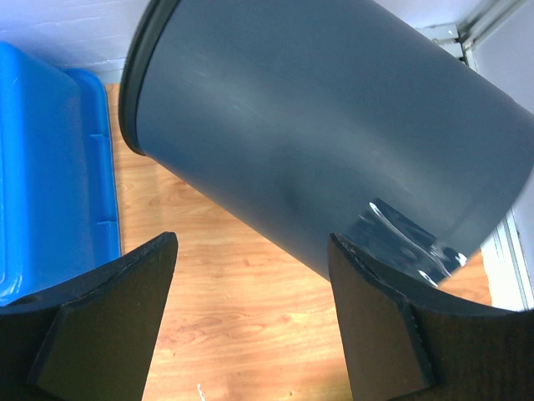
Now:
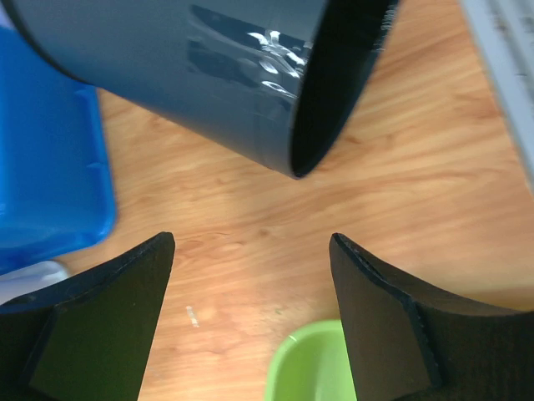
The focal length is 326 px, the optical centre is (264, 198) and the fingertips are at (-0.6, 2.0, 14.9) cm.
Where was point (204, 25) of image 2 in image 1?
[380, 214]
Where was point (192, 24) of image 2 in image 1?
[368, 210]
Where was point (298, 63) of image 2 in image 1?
[451, 269]
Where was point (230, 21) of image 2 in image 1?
[407, 222]
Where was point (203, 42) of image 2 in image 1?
[373, 225]
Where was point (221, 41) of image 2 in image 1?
[392, 230]
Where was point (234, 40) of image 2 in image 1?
[404, 235]
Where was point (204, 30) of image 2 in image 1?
[378, 218]
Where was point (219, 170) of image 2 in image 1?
[248, 252]
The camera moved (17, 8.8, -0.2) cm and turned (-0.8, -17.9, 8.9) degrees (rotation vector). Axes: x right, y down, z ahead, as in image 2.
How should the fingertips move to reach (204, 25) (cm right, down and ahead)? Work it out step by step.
Match in image 1: (380, 214)
Lens distortion: small
Without the rotation = (380, 214) rotated by (0.8, 17.9, -8.9) degrees = (515, 182)
Shift in x = 515 - 204 = 311 px
Pixels from centre = 515 - 264 = 251 px
Depth = (focal length * move right - pixels from centre * move ahead) / shift = (326 * 17 - 251 * (-0.2)) / 311 = (5542 - (-50.2)) / 311 = 5592.2 / 311 = 18.0 cm
Right of the camera ~ -3.4 cm
Down from the camera ~ -9.7 cm
From the fingertips = (right, down, depth) - fingertips = (-3.4, -9.7, 18.0) - (-0.6, 2.0, 14.9) = (-2.8, -11.7, 3.1) cm
Is that point where the fingertips would close? no
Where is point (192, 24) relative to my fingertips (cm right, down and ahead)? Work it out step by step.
Match in image 1: (368, 210)
Lens distortion: small
Without the rotation = (368, 210) rotated by (0.8, 17.9, -8.9) degrees = (497, 179)
Shift in x = 497 - 192 = 305 px
Pixels from centre = 497 - 264 = 233 px
Depth = (focal length * move right - pixels from centre * move ahead) / shift = (326 * 17 - 233 * (-0.2)) / 305 = (5542 - (-46.6)) / 305 = 5588.6 / 305 = 18.3 cm
Right of the camera = (x - centre x) * depth / focal length = (192 - 264) * 18.3 / 326 = -4.0 cm
Down from the camera = (y - centre y) * depth / focal length = (24 - 198) * 18.3 / 326 = -9.8 cm
From the fingertips = (right, down, depth) - fingertips = (-4.0, -9.8, 18.3) - (-0.6, 2.0, 14.9) = (-3.4, -11.8, 3.4) cm
Is that point where the fingertips would close? no
